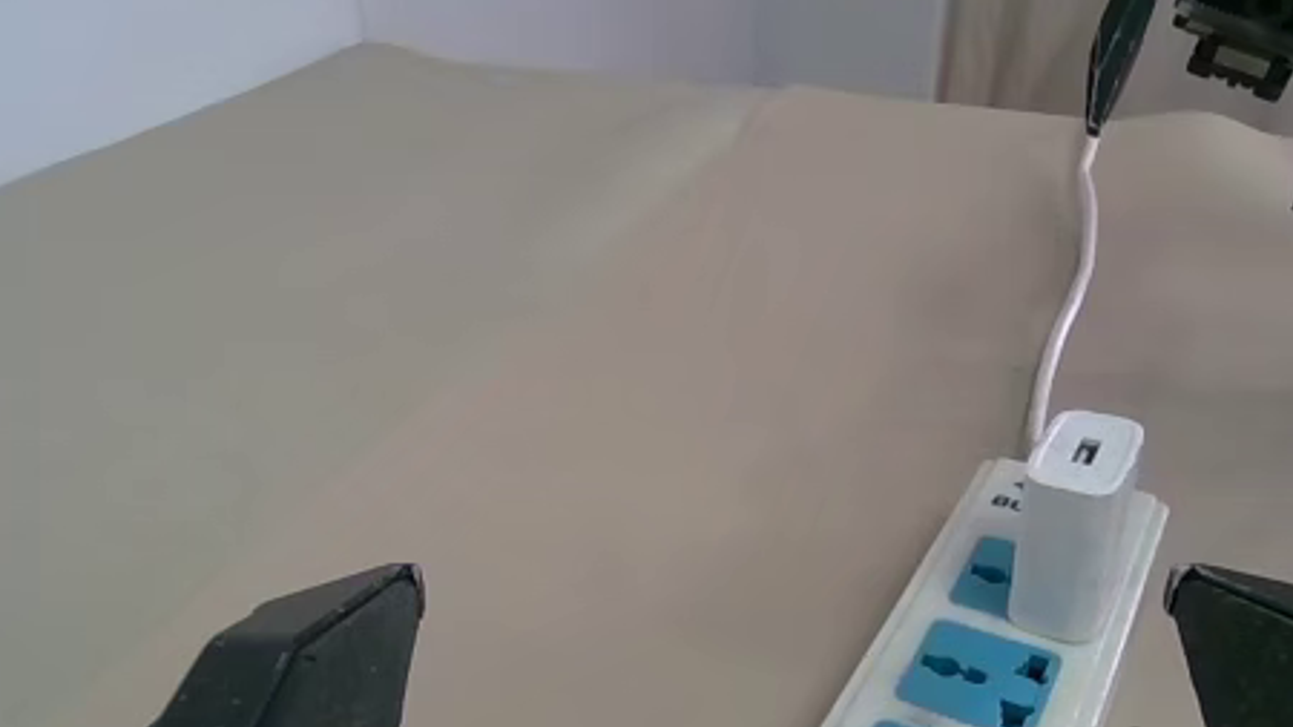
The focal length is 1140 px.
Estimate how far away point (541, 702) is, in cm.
32.6
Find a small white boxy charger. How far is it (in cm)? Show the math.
Position in the image: (1081, 466)
Opposite edges: (1056, 640), (1091, 413)
Size in pixels = √((1091 - 1056)² + (640 - 413)²) = 230 px
Real size ≈ 5.8 cm
Distance = focal length · real size / size in pixels = 1140 · 5.8 / 230 = 28.7 cm
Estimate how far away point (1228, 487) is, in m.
0.405
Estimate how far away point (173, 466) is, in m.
0.433
